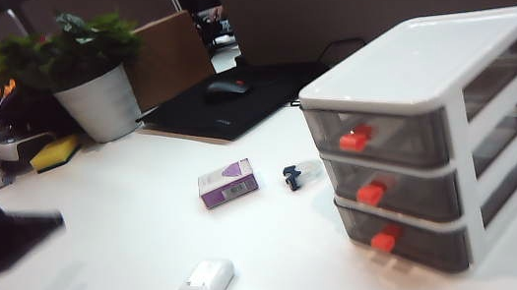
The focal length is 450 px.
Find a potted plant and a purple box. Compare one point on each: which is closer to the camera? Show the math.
Potted plant: at (75, 64), depth ~ 90.8 cm
Purple box: at (230, 182), depth ~ 57.6 cm
Compare the depths: 57.6 < 90.8
Closer to the camera: purple box
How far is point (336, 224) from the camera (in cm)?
47.4
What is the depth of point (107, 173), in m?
0.813
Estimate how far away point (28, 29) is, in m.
1.920
